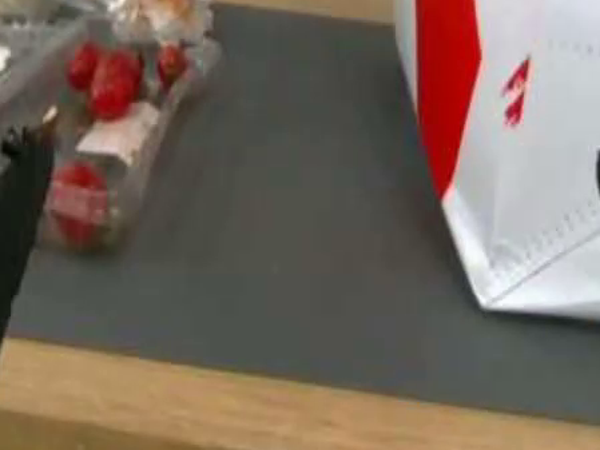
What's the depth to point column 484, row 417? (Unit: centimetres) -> It's about 27.6 centimetres away.
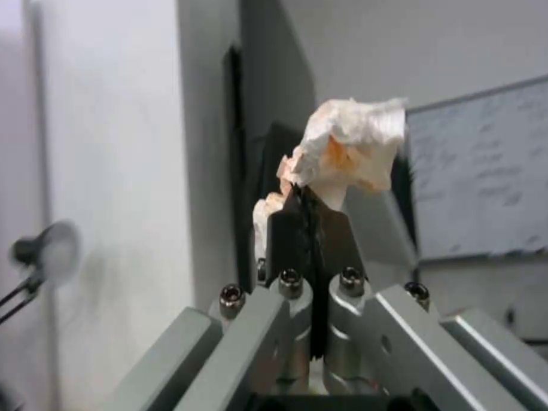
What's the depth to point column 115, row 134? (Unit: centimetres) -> It's about 87.2 centimetres away.
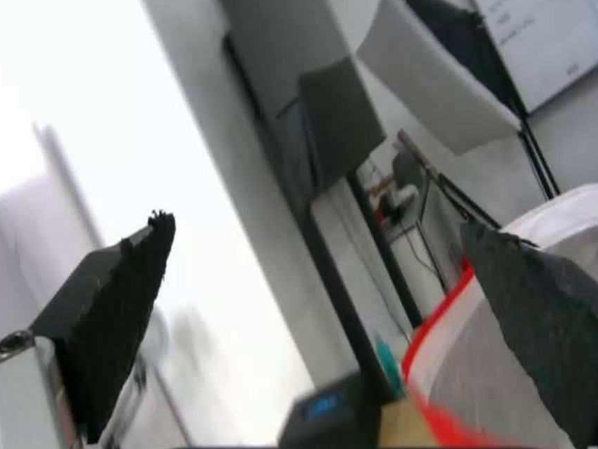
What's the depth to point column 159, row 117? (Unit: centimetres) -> It's about 91.6 centimetres away.
